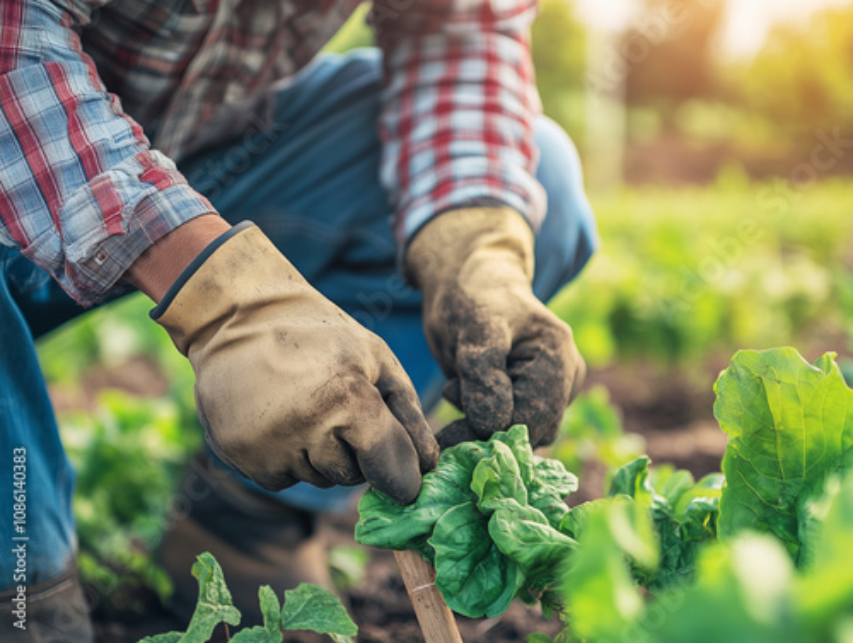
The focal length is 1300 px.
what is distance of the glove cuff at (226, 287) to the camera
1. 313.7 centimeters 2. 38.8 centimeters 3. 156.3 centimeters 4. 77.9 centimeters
4.
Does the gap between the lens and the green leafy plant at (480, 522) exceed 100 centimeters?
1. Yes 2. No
2.
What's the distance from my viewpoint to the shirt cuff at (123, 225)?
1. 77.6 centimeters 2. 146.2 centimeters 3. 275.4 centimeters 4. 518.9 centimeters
1.
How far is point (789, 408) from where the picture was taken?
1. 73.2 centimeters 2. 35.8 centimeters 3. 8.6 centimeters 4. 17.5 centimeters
1.
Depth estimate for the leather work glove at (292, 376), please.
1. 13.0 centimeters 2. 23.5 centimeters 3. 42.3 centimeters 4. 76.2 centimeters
4.
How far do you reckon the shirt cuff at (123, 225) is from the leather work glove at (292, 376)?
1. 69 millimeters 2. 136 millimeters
2.
